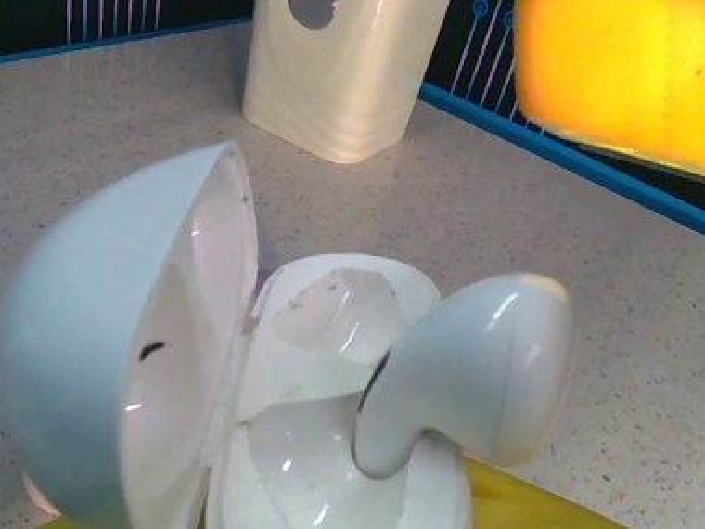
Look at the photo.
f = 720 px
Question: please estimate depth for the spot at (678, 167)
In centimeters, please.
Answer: 8.9 cm

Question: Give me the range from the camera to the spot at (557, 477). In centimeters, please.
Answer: 35.9 cm

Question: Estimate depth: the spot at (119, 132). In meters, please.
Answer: 0.537 m

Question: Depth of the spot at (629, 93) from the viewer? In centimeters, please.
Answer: 8.2 cm

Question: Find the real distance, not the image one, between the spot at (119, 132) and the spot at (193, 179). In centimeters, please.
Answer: 50.7 cm

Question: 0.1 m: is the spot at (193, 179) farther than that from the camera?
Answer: nope

